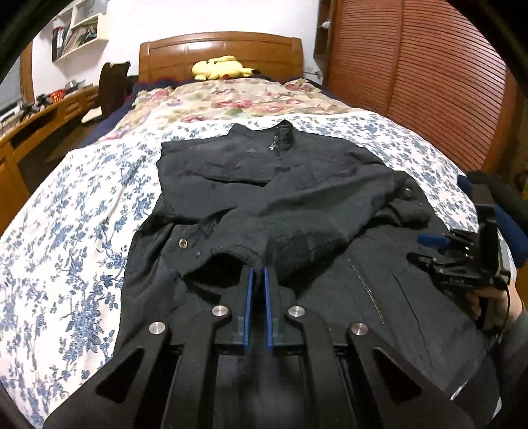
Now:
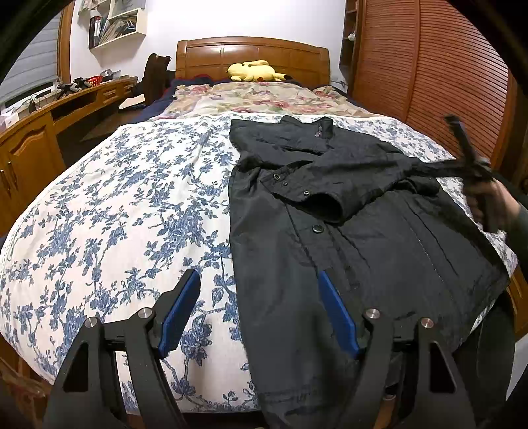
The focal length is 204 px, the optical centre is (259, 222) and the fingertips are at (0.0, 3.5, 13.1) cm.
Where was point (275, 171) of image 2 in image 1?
[188, 229]
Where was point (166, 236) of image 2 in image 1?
[72, 333]
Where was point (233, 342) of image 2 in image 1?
out of view
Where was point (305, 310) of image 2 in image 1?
out of view
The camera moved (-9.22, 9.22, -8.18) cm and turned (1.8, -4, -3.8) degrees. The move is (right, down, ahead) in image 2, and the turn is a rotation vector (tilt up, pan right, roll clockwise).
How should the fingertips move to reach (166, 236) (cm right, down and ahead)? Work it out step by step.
In image 1: (72, 333)
Lens distortion: too large to triangulate
Estimated depth ~ 21.1 cm
Right of the camera ~ -10.4 cm
Down from the camera ~ 1.6 cm
Offset = (right, down, depth) - fingertips = (-10.4, 1.6, 21.1) - (0.0, 3.5, 13.1) = (-10.4, -1.9, 8.0) cm
If I closed now, would that point be between the fingertips? no
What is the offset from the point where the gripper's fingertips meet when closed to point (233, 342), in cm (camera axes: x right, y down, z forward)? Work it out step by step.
In image 1: out of view, so can't triangulate
Estimated depth ~ 12.1 cm
Right of the camera ~ -1.8 cm
Down from the camera ~ 8.2 cm
Offset = (right, down, depth) - fingertips = (-1.8, 8.2, 12.1) - (0.0, 3.5, 13.1) = (-1.8, 4.7, -1.0) cm
If I closed now, would that point be between the fingertips? no
